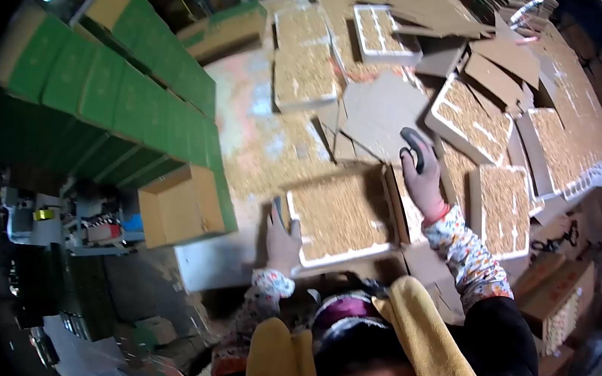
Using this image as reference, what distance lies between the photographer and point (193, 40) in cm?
69.8

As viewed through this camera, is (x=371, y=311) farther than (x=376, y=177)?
No

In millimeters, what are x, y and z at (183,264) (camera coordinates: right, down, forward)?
(-416, 264, 701)

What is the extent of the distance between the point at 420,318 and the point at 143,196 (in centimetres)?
72.4

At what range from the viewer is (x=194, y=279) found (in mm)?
681

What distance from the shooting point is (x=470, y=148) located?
50.6cm

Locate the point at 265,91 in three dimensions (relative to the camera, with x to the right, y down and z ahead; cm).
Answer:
(-12.7, -33.0, 73.6)

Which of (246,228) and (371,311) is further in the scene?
(246,228)

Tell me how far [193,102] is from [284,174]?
1.200 ft

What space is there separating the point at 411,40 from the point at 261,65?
0.523m

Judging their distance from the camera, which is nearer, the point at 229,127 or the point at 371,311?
the point at 371,311

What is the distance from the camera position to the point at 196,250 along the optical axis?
70.3 centimetres

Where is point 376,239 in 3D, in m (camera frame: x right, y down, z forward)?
(0.174, 0.118, 0.501)

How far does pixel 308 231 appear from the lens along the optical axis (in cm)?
52.9

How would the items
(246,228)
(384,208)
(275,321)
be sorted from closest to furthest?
(275,321) < (384,208) < (246,228)

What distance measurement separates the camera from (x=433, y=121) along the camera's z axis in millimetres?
542

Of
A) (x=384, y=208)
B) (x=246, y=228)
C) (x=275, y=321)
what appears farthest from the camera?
(x=246, y=228)

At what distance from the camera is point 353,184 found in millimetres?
521

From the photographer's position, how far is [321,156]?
26.11 inches

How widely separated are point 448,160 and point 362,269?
0.404 meters

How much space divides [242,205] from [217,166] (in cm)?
14.5

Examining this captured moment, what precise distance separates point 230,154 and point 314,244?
1.329 ft

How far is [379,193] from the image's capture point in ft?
1.711
